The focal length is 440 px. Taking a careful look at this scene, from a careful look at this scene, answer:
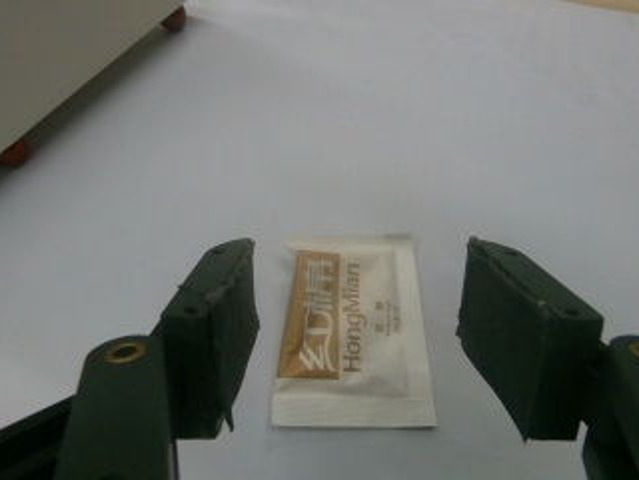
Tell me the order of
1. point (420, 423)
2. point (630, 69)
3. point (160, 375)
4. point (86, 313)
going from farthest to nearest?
point (630, 69) → point (86, 313) → point (420, 423) → point (160, 375)

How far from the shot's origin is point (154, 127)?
21.1 centimetres

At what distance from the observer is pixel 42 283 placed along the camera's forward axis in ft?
0.538

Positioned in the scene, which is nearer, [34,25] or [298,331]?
[298,331]

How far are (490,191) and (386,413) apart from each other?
10.4cm

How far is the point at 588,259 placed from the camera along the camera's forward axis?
16.6 cm

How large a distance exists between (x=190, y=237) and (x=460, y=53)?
0.178m

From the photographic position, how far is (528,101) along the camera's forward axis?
8.54 inches

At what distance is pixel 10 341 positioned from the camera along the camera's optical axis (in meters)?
0.151

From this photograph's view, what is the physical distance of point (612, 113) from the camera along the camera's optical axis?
0.211m

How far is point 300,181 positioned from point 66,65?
116 millimetres

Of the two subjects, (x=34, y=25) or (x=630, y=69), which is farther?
(x=630, y=69)

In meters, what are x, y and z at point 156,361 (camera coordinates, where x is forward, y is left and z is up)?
(0.064, 0.024, -0.018)

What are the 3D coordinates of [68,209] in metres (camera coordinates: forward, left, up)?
(0.183, 0.107, 0.013)

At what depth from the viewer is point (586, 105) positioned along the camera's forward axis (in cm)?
21.5

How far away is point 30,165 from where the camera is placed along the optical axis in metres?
0.198

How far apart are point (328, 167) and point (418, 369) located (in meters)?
0.095
